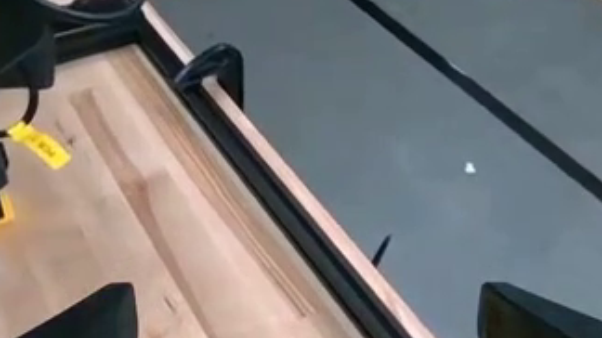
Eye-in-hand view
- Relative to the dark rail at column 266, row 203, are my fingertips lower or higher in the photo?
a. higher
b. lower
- b. lower
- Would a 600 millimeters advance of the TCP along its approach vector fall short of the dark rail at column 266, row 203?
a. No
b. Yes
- a. No
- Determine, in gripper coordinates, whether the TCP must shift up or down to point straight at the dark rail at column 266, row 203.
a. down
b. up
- a. down
